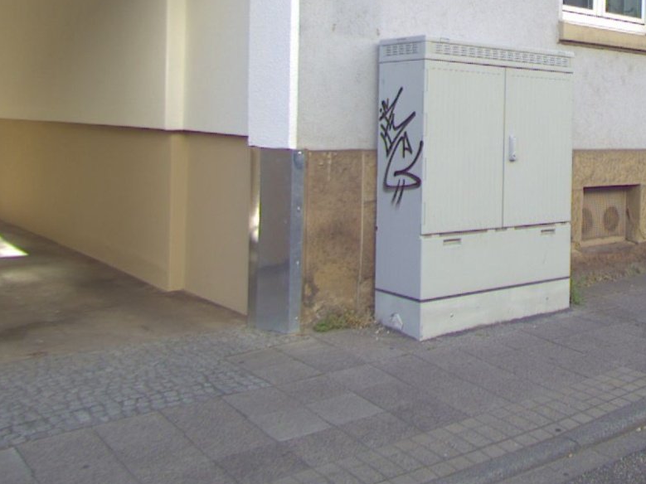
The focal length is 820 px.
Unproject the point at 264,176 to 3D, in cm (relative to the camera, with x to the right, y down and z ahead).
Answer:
(-35, -40, 540)

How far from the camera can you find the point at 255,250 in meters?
5.56

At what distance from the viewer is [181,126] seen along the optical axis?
661cm

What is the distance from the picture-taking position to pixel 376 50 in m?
5.44

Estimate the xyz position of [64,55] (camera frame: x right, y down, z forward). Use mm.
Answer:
(-2470, -1775, 8562)

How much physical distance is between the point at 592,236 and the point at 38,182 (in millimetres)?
6053

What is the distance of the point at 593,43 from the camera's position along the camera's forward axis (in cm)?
655

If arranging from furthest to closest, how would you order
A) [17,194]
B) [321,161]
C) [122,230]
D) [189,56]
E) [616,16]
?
[17,194] > [122,230] > [616,16] > [189,56] > [321,161]

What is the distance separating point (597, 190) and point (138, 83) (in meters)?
3.96

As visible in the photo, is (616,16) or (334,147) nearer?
(334,147)

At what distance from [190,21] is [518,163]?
2.72 m

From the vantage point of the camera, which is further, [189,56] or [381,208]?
[189,56]

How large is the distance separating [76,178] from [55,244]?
27.1 inches

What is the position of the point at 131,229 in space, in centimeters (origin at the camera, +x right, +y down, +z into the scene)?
(-157, -13, 747)

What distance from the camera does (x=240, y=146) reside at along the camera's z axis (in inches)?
235

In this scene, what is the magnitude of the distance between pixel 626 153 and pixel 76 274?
469 cm

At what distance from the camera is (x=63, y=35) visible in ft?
28.1

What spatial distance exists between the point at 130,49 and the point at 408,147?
2.97m

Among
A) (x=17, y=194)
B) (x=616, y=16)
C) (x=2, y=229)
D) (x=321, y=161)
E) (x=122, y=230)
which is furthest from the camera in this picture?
(x=17, y=194)

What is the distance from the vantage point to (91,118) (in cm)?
798

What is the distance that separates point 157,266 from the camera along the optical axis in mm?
6970

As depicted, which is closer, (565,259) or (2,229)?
(565,259)

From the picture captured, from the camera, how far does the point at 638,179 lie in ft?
23.2
